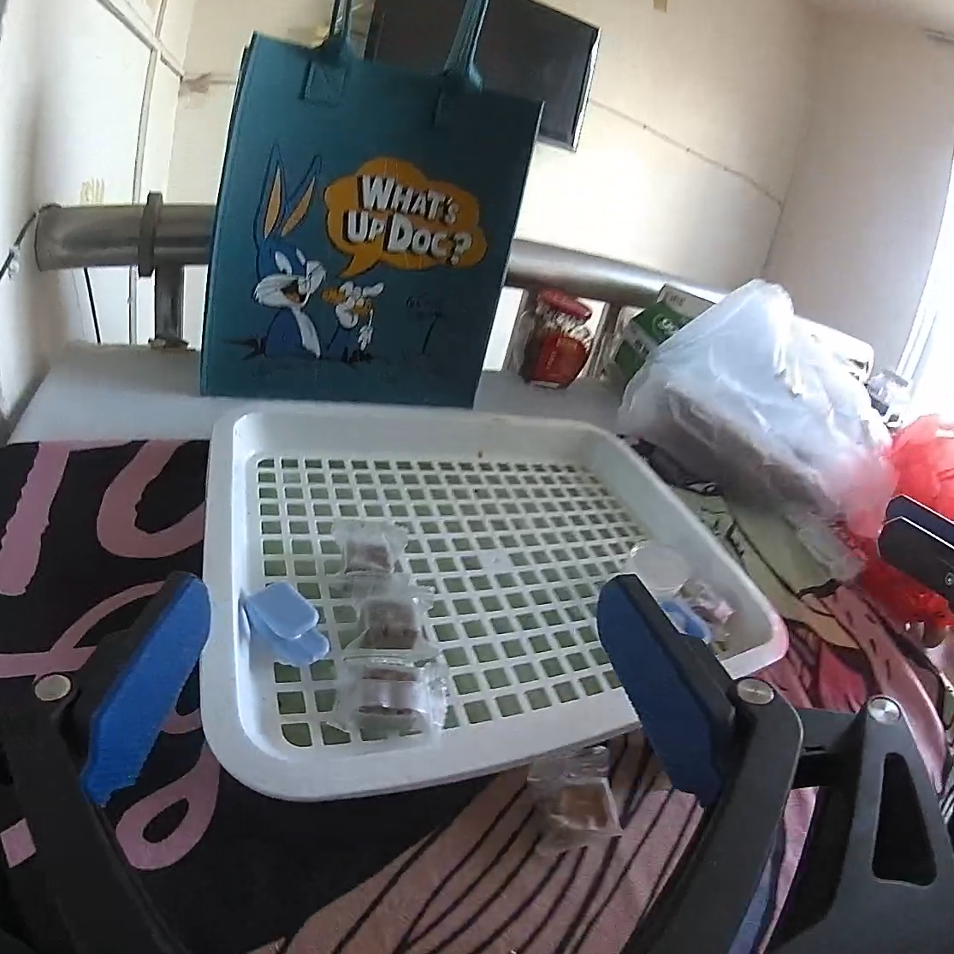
Pushing the red-lidded jar to the white grid tray seen at (523,517) moves it, in depth from the camera, closer
Toward the red-lidded jar, the white grid tray seen at (523,517) must move in the image in this vertical direction: up.
